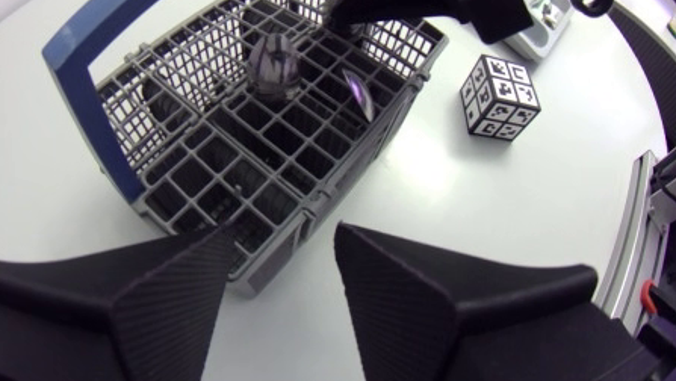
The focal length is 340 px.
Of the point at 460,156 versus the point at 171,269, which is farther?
the point at 460,156

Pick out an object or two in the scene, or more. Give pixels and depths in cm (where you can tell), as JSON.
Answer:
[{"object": "spoon", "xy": [272, 59], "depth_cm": 16.0}, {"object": "black-and-white patterned cube", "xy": [499, 97], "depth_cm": 28.7}, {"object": "grey wire basket", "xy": [139, 183]}]

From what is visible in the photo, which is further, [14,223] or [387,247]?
[14,223]

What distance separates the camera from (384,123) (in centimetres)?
18.6

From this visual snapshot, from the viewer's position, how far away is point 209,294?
8.6cm

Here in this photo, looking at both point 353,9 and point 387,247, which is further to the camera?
point 353,9

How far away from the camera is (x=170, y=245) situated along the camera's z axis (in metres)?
0.071

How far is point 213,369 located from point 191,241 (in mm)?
198

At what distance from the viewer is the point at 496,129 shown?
327mm

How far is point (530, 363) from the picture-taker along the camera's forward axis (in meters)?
0.039

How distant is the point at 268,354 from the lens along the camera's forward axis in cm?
23.4

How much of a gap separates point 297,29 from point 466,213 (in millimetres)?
218

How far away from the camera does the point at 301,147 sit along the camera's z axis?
16.7 centimetres

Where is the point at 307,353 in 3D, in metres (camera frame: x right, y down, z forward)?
(-0.019, 0.124, 0.239)

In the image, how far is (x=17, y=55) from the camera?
29.2 centimetres

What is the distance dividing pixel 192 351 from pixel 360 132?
13.4 centimetres

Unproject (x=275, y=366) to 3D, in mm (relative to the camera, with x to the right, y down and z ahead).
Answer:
(-41, 134, 231)

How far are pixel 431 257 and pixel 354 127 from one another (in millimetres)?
118
